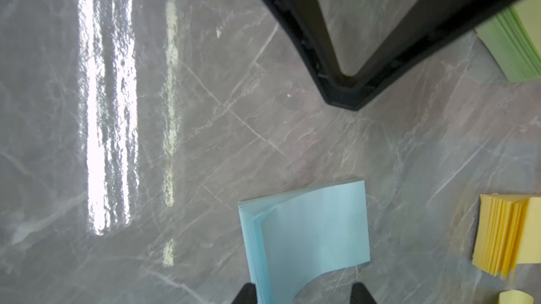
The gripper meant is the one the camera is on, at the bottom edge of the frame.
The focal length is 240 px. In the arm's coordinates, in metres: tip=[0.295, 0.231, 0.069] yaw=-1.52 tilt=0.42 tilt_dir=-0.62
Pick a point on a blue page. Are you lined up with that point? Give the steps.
Blue page: at (315, 229)
Where the gripper would land: (287, 248)
Error right in the picture ≈ 0.019 m
Error up in the picture ≈ 0.004 m
Picture right, in the arm's axes = (cos(yaw), sin(yaw)) = (cos(-1.52), sin(-1.52)) = (0.051, -0.999)
Picture up, in the arm's axes = (-sin(yaw), cos(yaw)) = (0.999, 0.051)
Move = error right * picture right + error up * picture up = 0.019 * (0.051, -0.999) + 0.004 * (0.999, 0.051) = (0.005, -0.019) m
New position = tip + move = (0.295, 0.231) + (0.005, -0.019) = (0.300, 0.212) m
Distance to move = sqrt(0.005^2 + (-0.019)^2) = 0.01965 m
Lined up (within 0.02 m)? 0.01965 < 0.02, so yes
